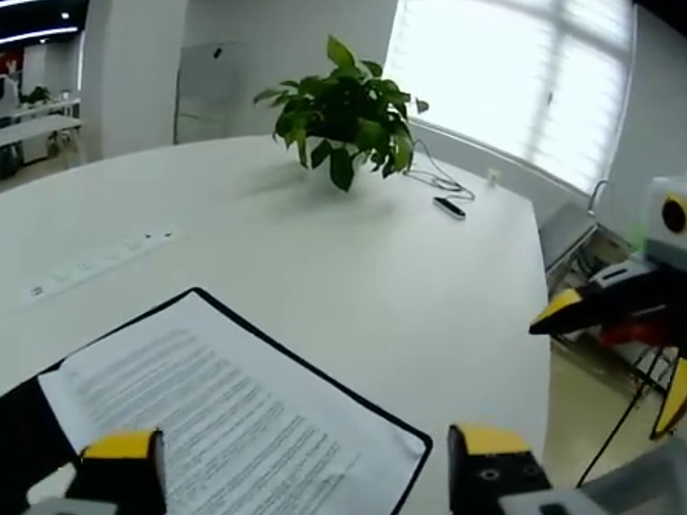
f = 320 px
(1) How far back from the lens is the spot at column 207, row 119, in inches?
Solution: about 115.3 inches
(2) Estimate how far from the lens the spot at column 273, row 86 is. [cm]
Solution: about 253.4 centimeters
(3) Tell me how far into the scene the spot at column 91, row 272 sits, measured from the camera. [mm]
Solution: about 336 millimeters
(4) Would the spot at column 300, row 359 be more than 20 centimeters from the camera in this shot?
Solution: yes
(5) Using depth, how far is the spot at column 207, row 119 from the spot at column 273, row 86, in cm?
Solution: about 88.4 centimeters
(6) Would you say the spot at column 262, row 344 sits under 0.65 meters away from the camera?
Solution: yes
